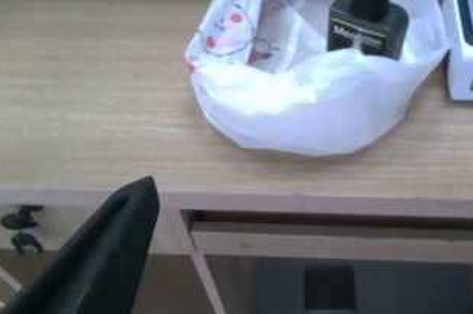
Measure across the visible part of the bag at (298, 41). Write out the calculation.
Real size ≈ 24.6 cm
Edge pixels: (191, 41), (447, 41)
Apparent size = 447 - 191 = 256 px
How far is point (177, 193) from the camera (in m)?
0.45
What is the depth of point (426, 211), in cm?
45.8
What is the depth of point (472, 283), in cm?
118.7
